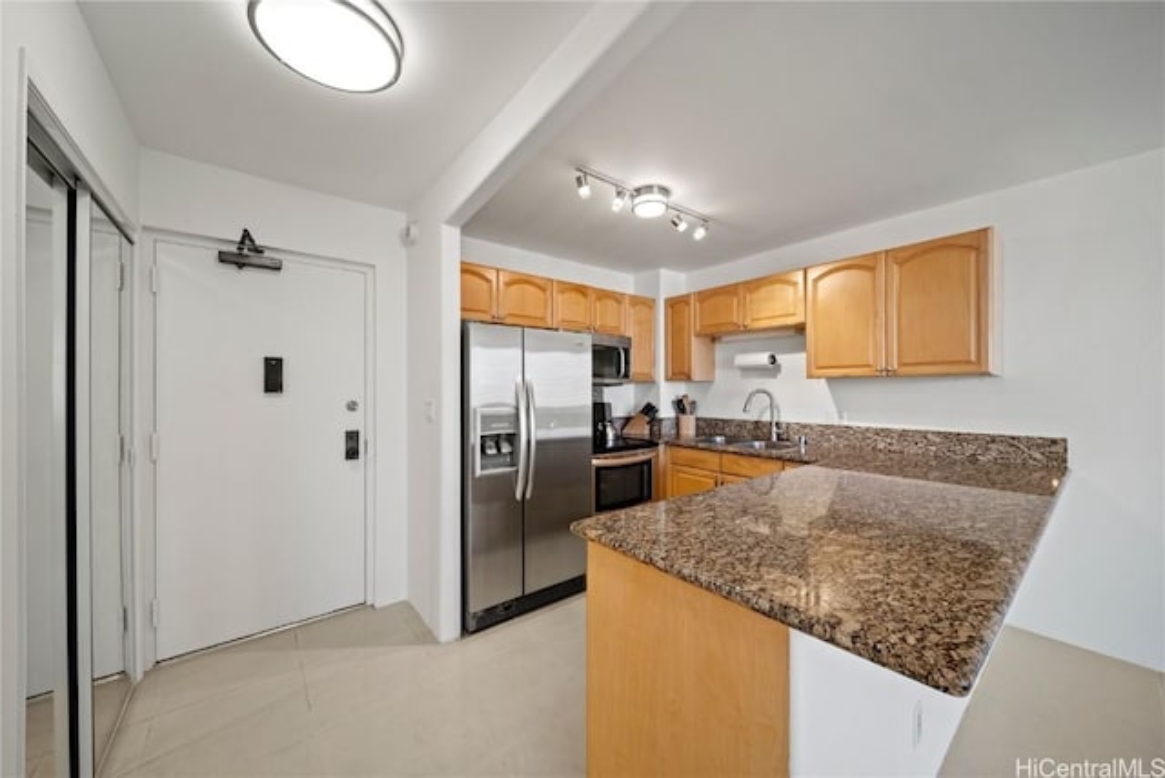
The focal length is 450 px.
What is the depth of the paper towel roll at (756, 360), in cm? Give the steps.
Edge pixels: (733, 361), (778, 360)
Real span ≈ 33.6 cm
Span in pixels = √((778 - 733)² + (361 - 360)²) = 45 px
Depth = focal length · real span / span in pixels = 450 · 33.6 / 45 = 336.0 cm
